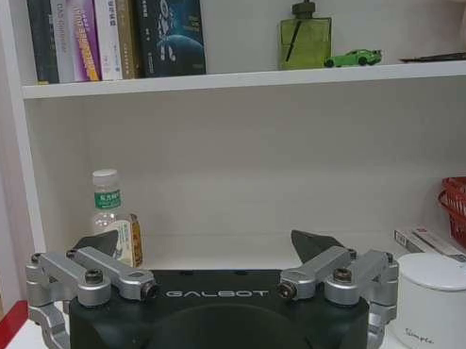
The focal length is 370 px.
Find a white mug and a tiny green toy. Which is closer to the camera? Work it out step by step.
White mug: pixel (440, 303), depth ≈ 40.6 cm
Tiny green toy: pixel (354, 58), depth ≈ 50.4 cm
Compare the depths: 40.6 < 50.4
Closer to the camera: white mug
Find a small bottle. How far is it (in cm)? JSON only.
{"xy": [108, 214], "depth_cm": 55.8}
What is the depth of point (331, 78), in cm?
47.4
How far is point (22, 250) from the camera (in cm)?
81.7
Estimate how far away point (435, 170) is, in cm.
70.9
